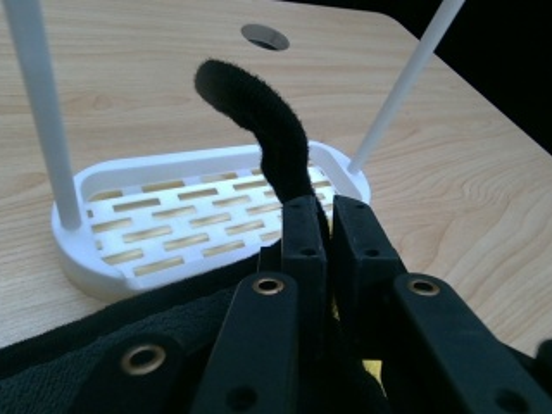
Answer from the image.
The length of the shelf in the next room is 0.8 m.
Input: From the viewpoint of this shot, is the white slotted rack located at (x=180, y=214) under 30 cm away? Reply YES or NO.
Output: YES
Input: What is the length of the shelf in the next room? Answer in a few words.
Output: 0.8 m
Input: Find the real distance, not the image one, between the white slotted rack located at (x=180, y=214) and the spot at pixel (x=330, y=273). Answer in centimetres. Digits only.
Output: 11.5
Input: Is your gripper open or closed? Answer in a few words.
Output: It's nearly closed.
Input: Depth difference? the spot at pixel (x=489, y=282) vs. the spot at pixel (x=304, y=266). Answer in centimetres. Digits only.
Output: 16.5
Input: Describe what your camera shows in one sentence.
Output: My dark gripper holds a dark, fuzzy, bent object in front of a white slotted rack with upright posts on a light wood-grain surface.
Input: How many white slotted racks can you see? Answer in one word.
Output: One
